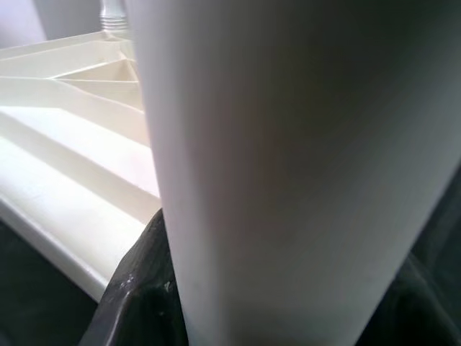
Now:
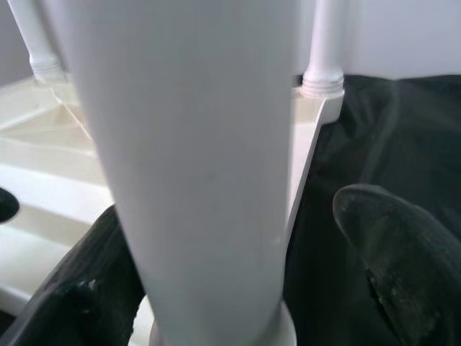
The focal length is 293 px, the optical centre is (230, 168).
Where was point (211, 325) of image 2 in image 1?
out of view
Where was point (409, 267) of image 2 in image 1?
on the gripper
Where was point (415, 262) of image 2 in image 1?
on the gripper
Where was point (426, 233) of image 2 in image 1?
on the gripper
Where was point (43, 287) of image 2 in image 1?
on the gripper
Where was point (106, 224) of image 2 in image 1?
on the gripper
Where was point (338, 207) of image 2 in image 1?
on the gripper
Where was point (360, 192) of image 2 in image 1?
on the gripper
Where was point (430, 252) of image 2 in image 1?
on the gripper
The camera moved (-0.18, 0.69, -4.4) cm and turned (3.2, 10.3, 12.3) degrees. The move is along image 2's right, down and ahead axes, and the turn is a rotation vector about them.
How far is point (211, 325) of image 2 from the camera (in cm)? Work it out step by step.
Same point in image 1: out of view, so can't triangulate
Estimated depth ≈ 6.4 cm
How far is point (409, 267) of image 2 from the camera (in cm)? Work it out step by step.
Same point in image 1: it moves with the camera, so can't triangulate
Estimated depth ≈ 6.4 cm
